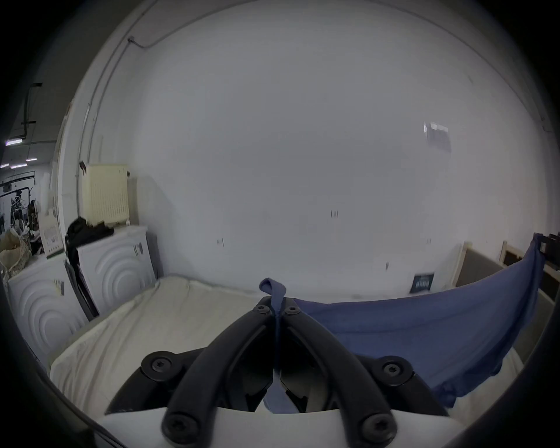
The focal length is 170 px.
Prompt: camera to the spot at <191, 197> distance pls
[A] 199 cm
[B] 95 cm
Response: B

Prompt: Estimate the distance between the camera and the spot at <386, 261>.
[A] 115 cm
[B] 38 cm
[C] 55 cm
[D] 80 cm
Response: D

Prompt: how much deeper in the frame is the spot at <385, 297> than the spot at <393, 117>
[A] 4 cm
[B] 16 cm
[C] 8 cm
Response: B

